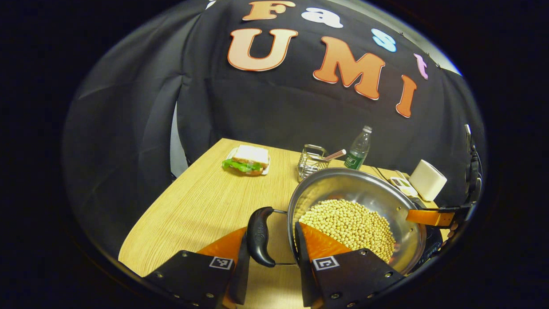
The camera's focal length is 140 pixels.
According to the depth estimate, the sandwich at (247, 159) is 39.1 cm from the camera.
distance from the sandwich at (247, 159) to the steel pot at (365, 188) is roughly 30.9 cm
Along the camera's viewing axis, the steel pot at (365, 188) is 24.6 cm out.
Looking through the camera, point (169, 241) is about 15.0 cm away.
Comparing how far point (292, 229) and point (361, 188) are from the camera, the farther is point (361, 188).
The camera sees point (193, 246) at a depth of 16.3 cm.
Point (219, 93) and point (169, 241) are 71.6 cm apart.
